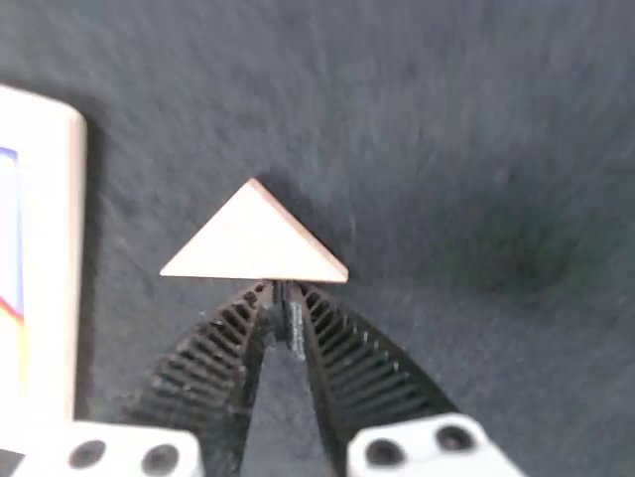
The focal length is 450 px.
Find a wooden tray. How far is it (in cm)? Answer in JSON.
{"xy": [55, 258], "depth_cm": 12.0}
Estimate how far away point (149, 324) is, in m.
0.135
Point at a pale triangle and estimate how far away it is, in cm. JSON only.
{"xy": [253, 243], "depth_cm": 11.4}
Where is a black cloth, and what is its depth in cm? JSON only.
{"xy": [445, 120], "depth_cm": 10.2}
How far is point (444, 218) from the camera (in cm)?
11.4
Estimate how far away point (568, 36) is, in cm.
9.3
